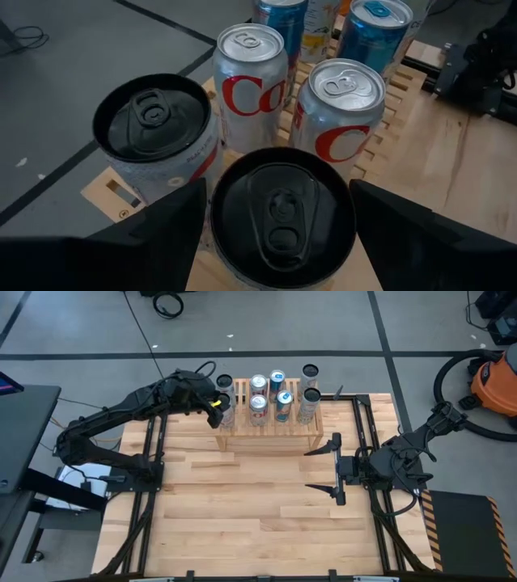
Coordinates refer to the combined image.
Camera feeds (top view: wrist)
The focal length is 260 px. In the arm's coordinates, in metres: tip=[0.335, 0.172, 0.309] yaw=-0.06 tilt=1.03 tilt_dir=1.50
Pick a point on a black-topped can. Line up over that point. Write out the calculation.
Black-topped can: at (281, 212)
Going straight down, the gripper lands at: (284, 194)
Offset right in the picture ≈ -0.002 m
Offset up in the picture ≈ -0.012 m
Picture right, in the arm's axes = (cos(yaw), sin(yaw)) = (cos(-0.06), sin(-0.06)) = (0.998, -0.060)
Picture up, in the arm's axes = (-sin(yaw), cos(yaw)) = (0.060, 0.998)
Move = offset right * picture right + offset up * picture up = -0.002 * (0.998, -0.060) + (-0.012) * (0.060, 0.998) = (-0.003, -0.012) m
Target = tip + move = (0.335, 0.172) + (-0.003, -0.012) = (0.332, 0.160) m
Length of the move = sqrt((-0.003)^2 + (-0.012)^2) = 0.012 m
Lined up to begin with (within 0.02 m)? 0.012 < 0.02, so yes
